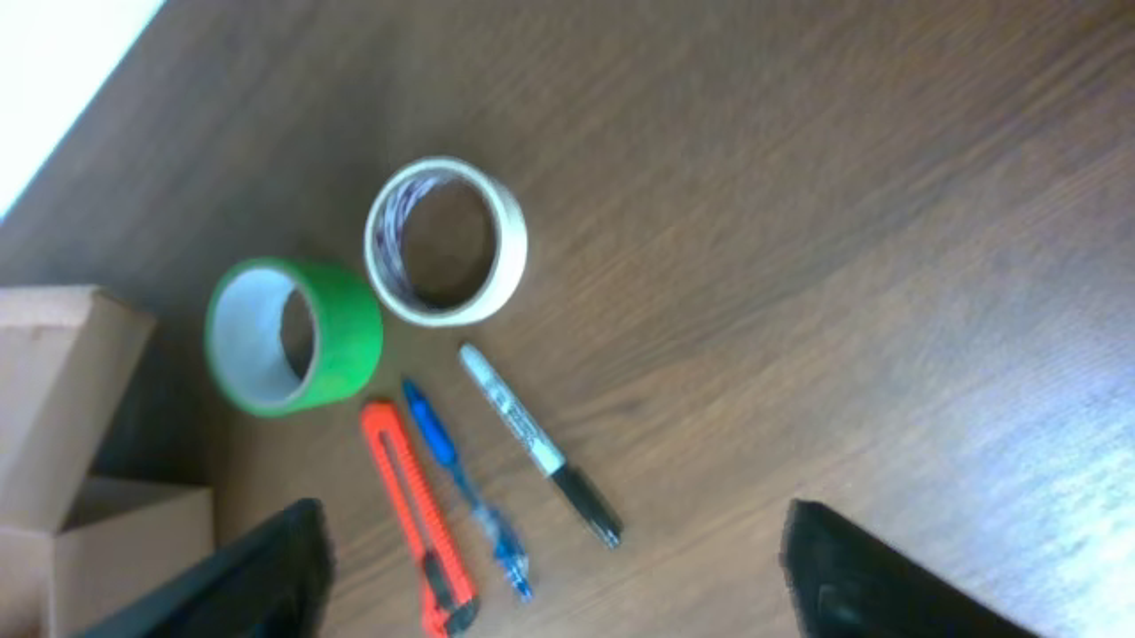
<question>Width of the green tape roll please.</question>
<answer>It's about 9.9cm across.</answer>
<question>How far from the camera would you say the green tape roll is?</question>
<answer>Roughly 34.8cm.</answer>
